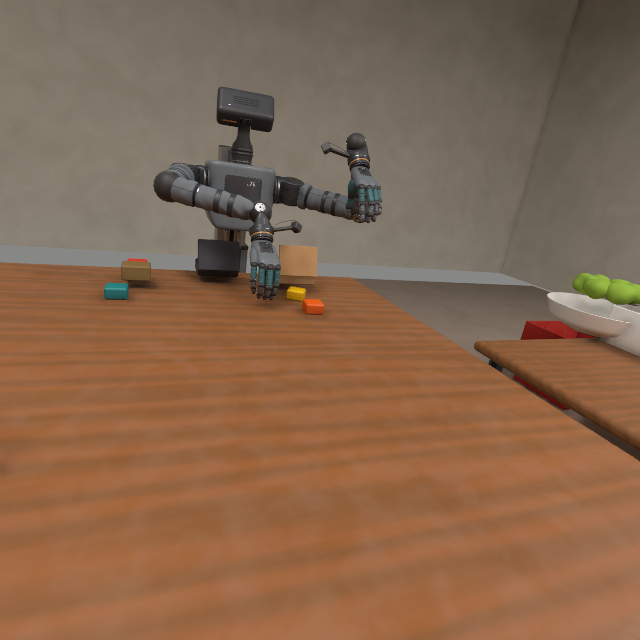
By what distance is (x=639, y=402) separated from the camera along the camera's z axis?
1.343 metres

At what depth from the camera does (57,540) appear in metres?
0.366

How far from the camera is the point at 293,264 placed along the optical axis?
119.2 cm

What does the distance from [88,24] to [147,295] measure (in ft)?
14.813

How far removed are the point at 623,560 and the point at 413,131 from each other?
5961mm

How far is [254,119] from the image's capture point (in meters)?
1.280

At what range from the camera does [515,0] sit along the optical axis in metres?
5.419

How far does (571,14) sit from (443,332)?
18.242 ft

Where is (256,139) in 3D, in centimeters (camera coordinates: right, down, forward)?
(-77.1, -219.0, 490.6)

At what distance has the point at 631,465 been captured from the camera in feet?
1.972

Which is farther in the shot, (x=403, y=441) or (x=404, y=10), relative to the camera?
(x=404, y=10)

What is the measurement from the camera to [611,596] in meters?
0.389

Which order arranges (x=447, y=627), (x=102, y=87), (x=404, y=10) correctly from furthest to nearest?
(x=404, y=10) > (x=102, y=87) > (x=447, y=627)

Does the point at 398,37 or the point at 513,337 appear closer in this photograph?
the point at 513,337

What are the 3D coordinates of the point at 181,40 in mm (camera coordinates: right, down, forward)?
(-1472, -2971, 4298)

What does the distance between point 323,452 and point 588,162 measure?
673.2 centimetres

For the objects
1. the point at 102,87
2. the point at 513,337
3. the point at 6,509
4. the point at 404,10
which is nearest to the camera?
the point at 6,509

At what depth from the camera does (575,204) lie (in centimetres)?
579.3

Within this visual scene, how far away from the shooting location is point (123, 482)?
44.0 cm

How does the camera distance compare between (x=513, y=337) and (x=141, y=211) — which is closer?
(x=513, y=337)

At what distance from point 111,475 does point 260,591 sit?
0.702ft

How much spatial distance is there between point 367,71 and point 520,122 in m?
2.658

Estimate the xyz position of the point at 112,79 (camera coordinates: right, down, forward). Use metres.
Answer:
(-2.161, -2.504, 4.211)
